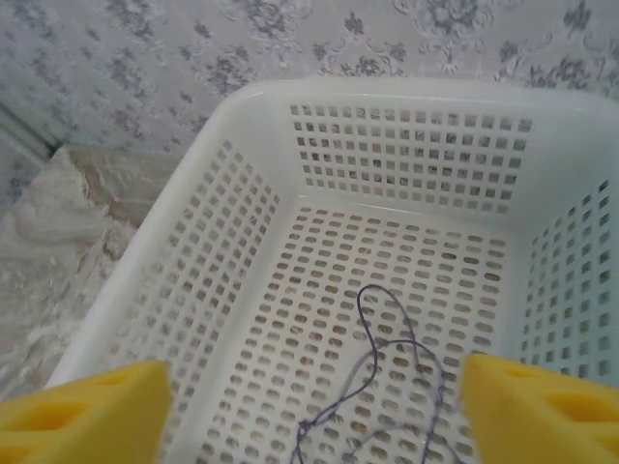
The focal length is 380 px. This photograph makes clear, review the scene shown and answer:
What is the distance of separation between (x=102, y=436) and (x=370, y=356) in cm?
21.6

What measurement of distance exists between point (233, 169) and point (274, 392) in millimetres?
165

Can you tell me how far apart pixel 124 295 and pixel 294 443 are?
0.144 m

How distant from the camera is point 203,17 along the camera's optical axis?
26.3 cm

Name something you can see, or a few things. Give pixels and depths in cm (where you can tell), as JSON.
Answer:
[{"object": "white basket", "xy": [175, 243], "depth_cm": 24.8}, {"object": "dark wire", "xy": [410, 338]}]

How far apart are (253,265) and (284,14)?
18.3cm

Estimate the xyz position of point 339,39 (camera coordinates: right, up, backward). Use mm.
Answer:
(19, 124, -241)

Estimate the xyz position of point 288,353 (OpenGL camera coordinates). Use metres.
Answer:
(-0.016, -0.089, -0.279)

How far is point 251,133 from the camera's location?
0.952 ft

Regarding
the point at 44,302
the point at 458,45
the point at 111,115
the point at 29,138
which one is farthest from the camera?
the point at 29,138

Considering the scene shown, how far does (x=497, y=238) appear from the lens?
0.280 meters

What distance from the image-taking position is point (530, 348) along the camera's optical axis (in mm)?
215

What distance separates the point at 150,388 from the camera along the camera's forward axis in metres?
0.086

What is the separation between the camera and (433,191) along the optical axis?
0.953 feet

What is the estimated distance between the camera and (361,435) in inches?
9.42

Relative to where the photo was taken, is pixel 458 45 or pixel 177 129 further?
pixel 177 129

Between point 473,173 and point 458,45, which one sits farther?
point 473,173

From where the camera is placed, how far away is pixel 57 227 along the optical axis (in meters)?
0.422
